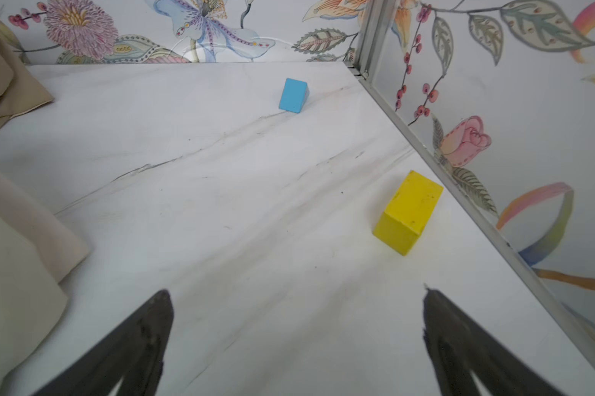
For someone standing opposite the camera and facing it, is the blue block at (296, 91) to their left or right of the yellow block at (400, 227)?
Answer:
Right.
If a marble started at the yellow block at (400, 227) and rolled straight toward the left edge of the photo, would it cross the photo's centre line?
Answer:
Yes.
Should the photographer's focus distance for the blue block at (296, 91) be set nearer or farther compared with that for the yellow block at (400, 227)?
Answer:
Farther.
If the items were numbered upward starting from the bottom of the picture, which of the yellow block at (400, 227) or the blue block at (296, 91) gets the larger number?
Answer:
The blue block.
